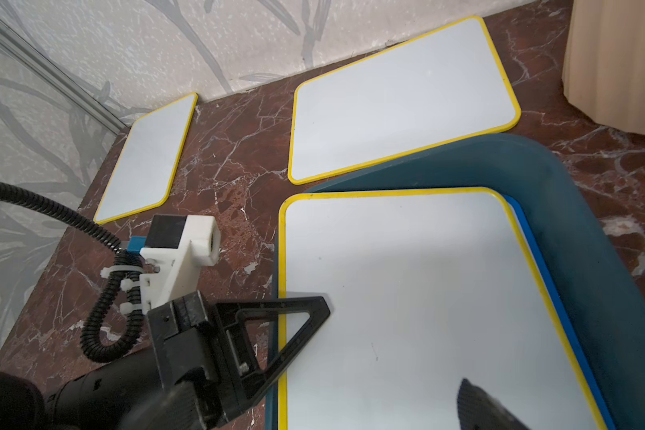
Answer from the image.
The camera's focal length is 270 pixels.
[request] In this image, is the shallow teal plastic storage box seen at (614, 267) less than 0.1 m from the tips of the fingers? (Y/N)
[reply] N
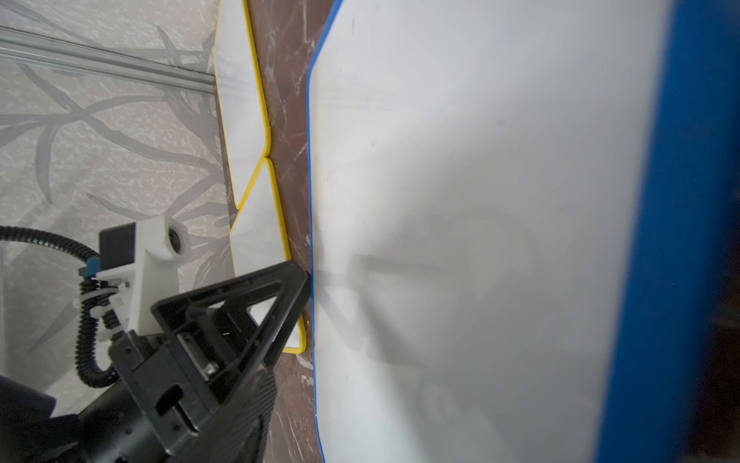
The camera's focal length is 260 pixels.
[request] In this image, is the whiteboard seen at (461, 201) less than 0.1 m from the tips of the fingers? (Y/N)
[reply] Y
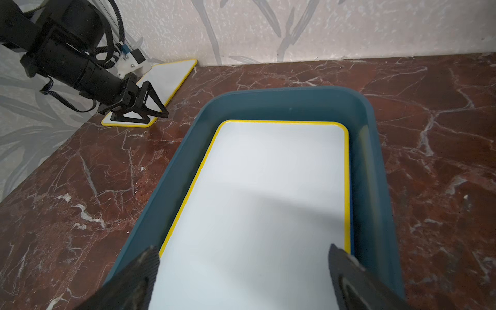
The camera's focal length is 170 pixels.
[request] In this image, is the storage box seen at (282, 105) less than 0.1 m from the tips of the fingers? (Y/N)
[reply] N
